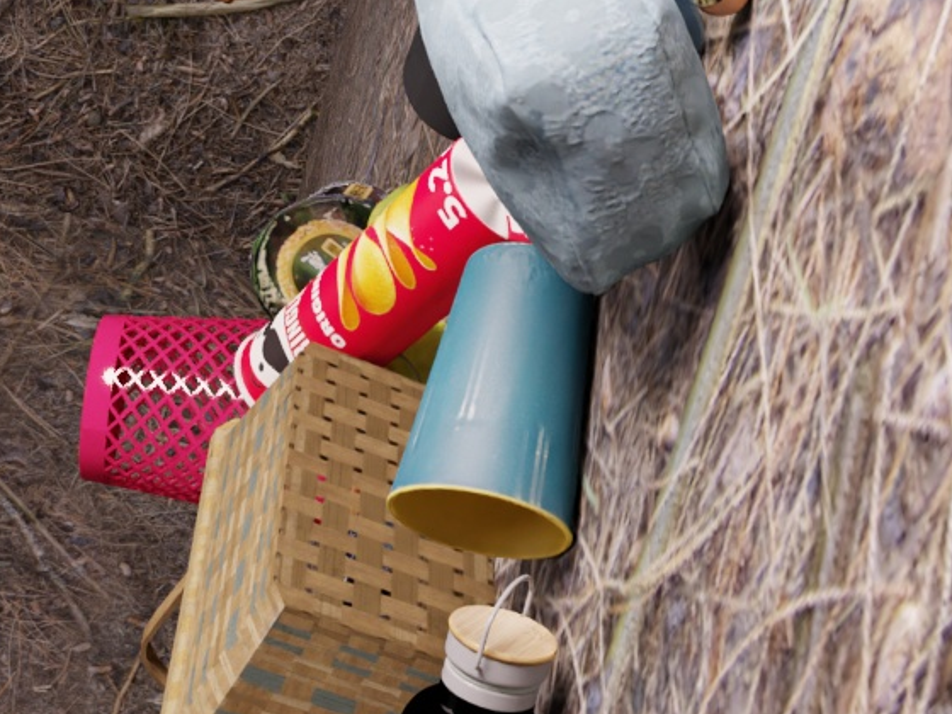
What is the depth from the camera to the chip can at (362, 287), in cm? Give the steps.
Opposite edges: (477, 162), (242, 400)
Actual size across the view: about 18.9 cm
Apparent size = sqrt((477 - 242)^2 + (400 - 162)^2) = 334 px
Focal length: about 1560 px
Distance = focal length * actual size / apparent size = 1560 * 18.9 / 334 = 88.3 cm
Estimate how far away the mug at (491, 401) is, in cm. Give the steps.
Opposite edges: (531, 244), (437, 542)
Actual size across the view: about 13.4 cm
Apparent size = sqrt((531 - 437)^2 + (542 - 244)^2) = 312 px
Distance = focal length * actual size / apparent size = 1560 * 13.4 / 312 = 67.0 cm
